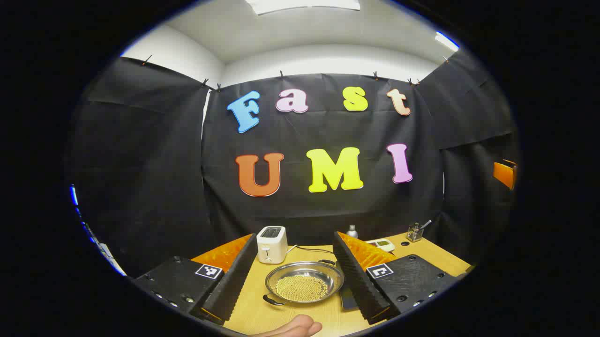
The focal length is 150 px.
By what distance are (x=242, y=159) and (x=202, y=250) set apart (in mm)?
725

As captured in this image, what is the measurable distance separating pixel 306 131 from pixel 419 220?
1.07 meters

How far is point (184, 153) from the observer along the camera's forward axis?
731 mm

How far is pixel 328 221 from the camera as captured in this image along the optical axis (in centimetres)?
82.6

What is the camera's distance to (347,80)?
890 millimetres

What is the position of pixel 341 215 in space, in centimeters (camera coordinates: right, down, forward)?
(24.6, 29.8, 82.7)

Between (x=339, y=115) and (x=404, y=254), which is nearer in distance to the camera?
(x=404, y=254)

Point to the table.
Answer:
[255, 313]

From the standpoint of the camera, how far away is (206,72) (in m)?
0.88

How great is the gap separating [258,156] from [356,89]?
873 mm

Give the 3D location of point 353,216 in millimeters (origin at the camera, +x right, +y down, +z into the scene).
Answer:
(327, 313, 824)

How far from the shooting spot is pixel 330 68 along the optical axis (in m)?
0.95

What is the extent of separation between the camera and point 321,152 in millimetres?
852

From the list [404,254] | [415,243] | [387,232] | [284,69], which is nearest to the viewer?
[404,254]

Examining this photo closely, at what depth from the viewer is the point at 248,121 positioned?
88.6 centimetres

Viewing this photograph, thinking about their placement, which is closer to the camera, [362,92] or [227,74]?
[362,92]

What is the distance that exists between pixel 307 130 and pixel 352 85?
56.2 cm

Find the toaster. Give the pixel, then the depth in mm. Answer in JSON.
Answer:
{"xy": [271, 244], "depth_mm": 530}

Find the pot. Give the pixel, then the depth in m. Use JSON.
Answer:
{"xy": [304, 283], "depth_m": 0.398}

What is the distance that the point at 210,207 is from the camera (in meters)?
0.83
